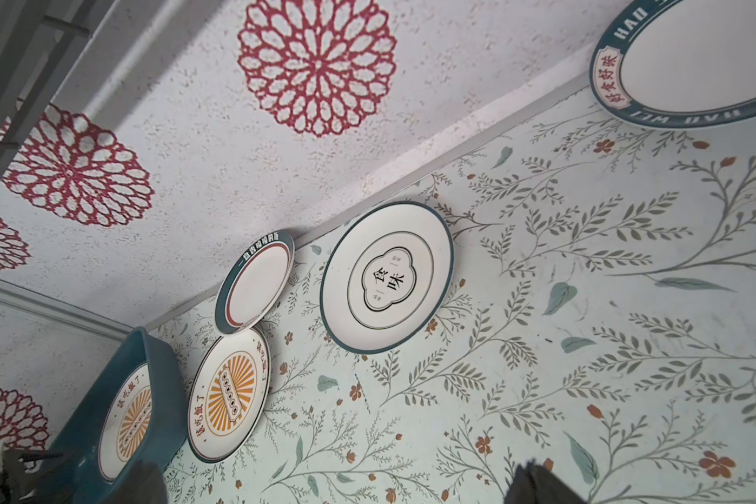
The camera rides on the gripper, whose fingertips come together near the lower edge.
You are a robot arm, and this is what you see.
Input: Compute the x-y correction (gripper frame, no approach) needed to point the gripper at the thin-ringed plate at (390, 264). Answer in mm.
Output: 58mm right / 92mm down
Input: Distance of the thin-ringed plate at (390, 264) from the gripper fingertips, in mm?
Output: about 349mm
